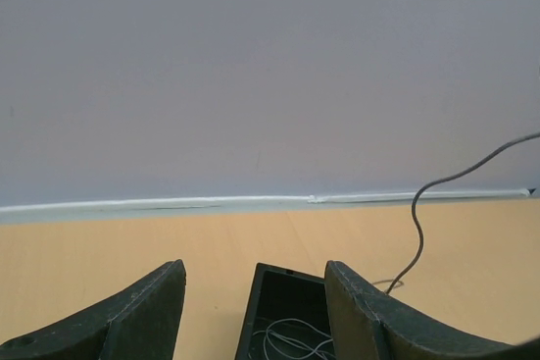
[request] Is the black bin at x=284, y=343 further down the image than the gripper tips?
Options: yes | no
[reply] yes
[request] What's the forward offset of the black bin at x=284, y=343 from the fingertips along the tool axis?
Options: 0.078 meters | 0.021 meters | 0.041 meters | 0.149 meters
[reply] 0.078 meters
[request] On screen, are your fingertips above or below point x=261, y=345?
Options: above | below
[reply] above
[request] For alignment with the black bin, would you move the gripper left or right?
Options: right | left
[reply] right
